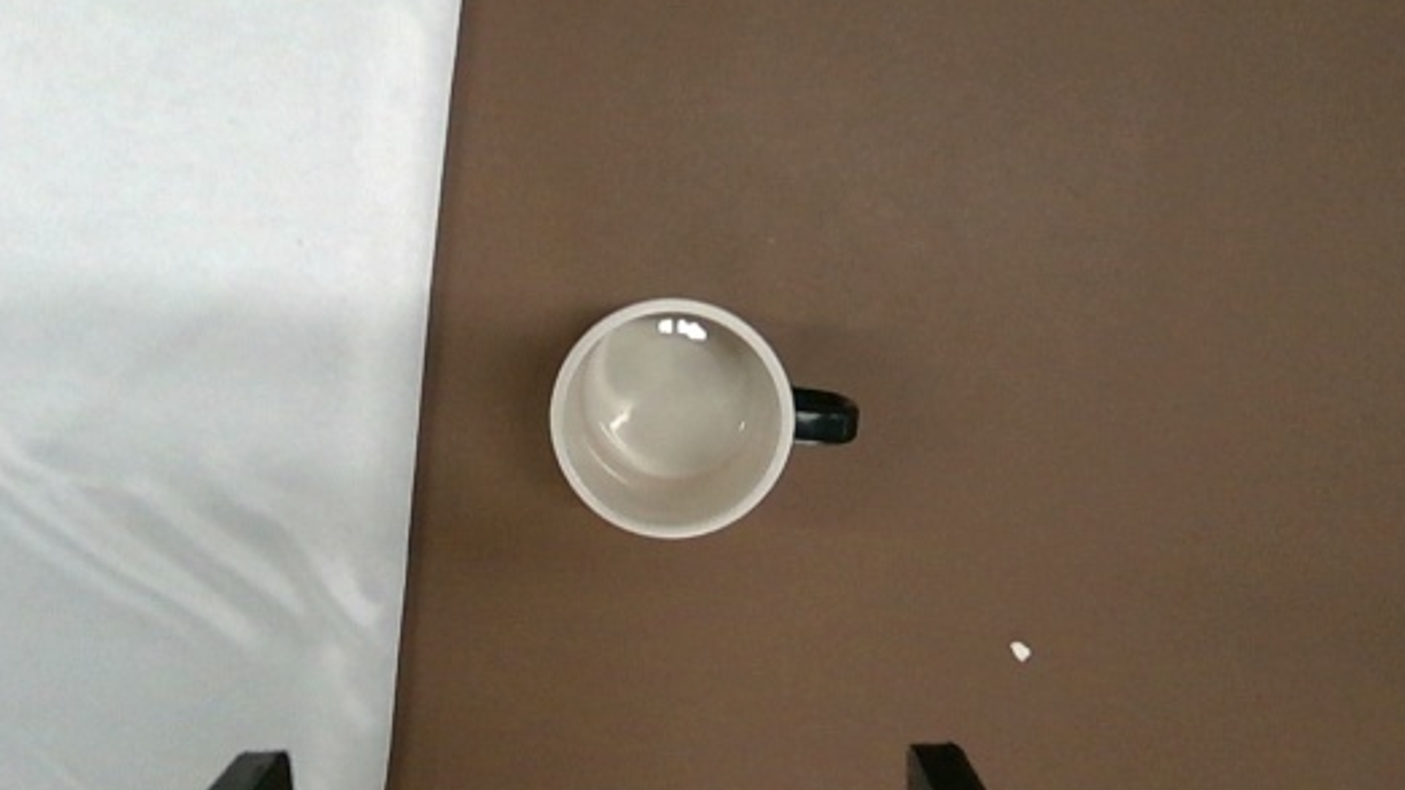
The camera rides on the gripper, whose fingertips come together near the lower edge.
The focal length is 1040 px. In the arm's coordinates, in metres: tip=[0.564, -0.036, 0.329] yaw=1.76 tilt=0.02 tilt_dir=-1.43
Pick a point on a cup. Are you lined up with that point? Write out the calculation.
Cup: at (681, 417)
Where the gripper would land: (657, 431)
Offset right in the picture ≈ 0.010 m
Offset up in the picture ≈ 0.006 m
Picture right, in the arm's axes = (cos(yaw), sin(yaw)) = (cos(1.76), sin(1.76)) = (-0.188, 0.982)
Picture up, in the arm's axes = (-sin(yaw), cos(yaw)) = (-0.982, -0.188)
Move = offset right × picture right + offset up × picture up = 0.010 × (-0.188, 0.982) + 0.006 × (-0.982, -0.188) = (-0.008, 0.009) m
Goal = tip + move = (0.564, -0.036) + (-0.008, 0.009) = (0.556, -0.027) m
Distance to move = √((-0.008)² + 0.009²) = 0.012 m
Lined up (within 0.02 m)? 0.012 < 0.02, so yes
